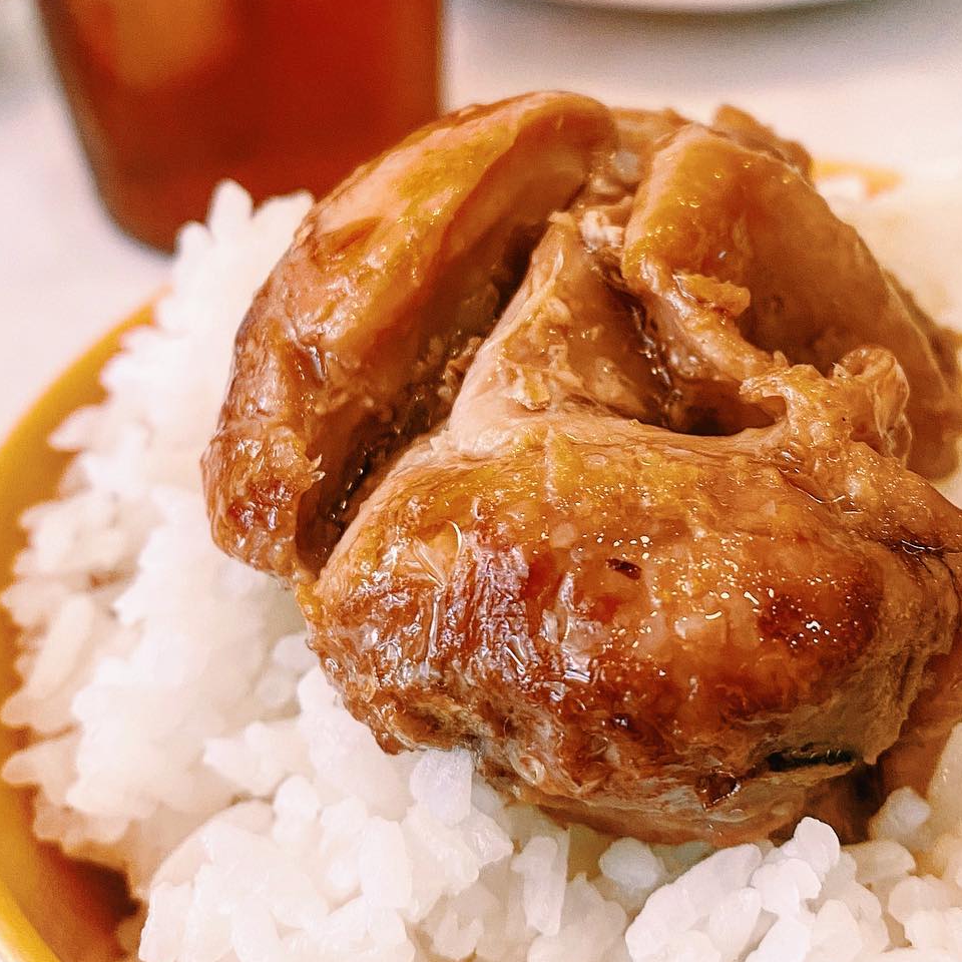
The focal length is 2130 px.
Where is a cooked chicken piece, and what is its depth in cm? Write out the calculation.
Position in the image: (640, 518)
Opposite edges: (306, 229), (947, 738)
Apparent size = sqrt((947 - 306)^2 + (738 - 229)^2) = 819 px
Physical size ≈ 6.2 cm
Distance = focal length * physical size / apparent size = 2130 * 6.2 / 819 = 16.1 cm
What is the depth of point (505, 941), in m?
0.18
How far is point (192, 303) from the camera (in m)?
0.22
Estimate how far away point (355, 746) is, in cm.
18.1
